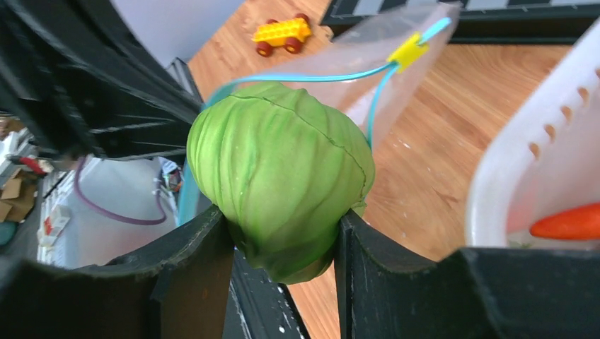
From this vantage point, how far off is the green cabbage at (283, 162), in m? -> 0.106 m
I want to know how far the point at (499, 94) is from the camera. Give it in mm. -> 308 mm
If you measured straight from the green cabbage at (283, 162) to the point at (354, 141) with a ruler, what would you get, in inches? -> 1.2 in
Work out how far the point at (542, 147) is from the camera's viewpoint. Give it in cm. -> 15.3 cm
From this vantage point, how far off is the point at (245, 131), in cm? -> 10.8 cm
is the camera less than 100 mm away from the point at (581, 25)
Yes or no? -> no
